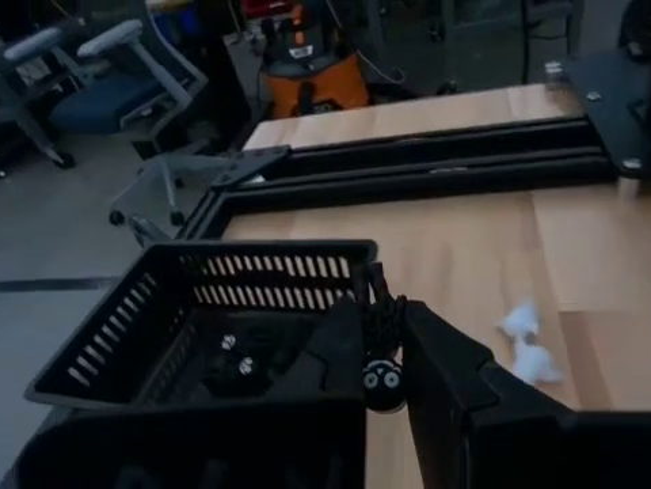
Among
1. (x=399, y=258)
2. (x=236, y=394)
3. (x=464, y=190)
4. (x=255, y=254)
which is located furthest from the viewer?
(x=464, y=190)

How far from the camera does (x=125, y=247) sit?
2.04m

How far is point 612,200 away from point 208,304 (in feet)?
0.93

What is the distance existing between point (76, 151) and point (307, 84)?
2031 millimetres

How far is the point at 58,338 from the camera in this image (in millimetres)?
1681

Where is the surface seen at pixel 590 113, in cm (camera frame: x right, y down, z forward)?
(20.7, -10.2, 32.4)

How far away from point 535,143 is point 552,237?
0.10 m

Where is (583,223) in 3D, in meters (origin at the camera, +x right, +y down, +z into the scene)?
(0.169, -0.014, 0.273)

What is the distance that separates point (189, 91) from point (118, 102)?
0.921 feet

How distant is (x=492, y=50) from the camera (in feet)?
8.27

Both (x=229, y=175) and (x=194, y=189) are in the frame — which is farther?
(x=194, y=189)

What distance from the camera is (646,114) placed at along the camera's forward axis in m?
0.29

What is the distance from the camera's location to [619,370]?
197 millimetres

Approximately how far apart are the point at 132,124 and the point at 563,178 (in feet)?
6.37

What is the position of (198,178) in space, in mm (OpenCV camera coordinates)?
(-644, -336, 2315)

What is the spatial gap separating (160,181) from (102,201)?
34.8 centimetres

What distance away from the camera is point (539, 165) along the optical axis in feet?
0.99

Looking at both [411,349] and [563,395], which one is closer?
[411,349]

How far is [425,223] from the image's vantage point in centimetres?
31.7

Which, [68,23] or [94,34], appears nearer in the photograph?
[94,34]

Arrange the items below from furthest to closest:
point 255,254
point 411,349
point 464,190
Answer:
point 464,190, point 255,254, point 411,349

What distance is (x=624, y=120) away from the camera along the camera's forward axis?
30.6 centimetres

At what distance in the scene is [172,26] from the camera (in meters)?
2.56
